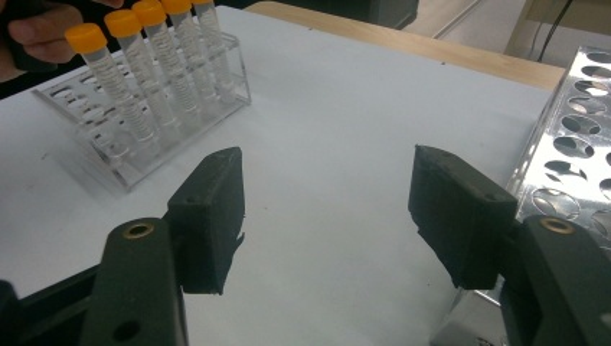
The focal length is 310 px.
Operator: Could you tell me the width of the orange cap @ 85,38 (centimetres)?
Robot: The estimated width of the orange cap @ 85,38 is 2.0 cm.
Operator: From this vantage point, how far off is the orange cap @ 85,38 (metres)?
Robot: From where the picture was taken, the orange cap @ 85,38 is about 0.197 m away.
